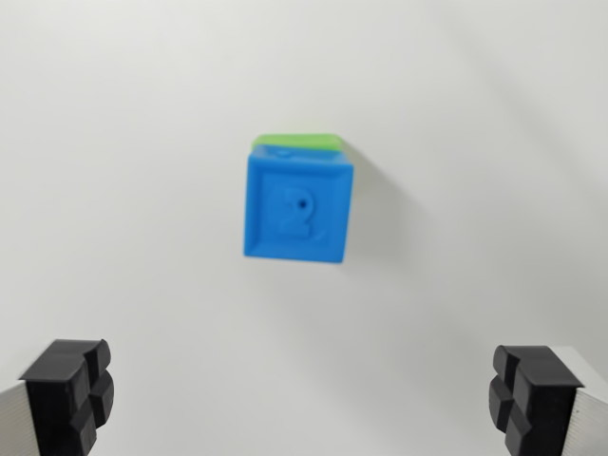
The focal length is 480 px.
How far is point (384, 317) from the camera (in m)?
0.38
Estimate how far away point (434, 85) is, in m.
0.33
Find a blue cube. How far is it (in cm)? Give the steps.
Position in the image: (298, 185)
Endpoints: (246, 198), (349, 208)
Span in pixels = sqrt((349 - 246)^2 + (208 - 198)^2) = 103 px
Actual span: about 5.3 cm
Distance from the camera = focal length * actual span / span in pixels = 480 * 5.3 / 103 = 24.7 cm
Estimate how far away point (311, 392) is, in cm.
39.6
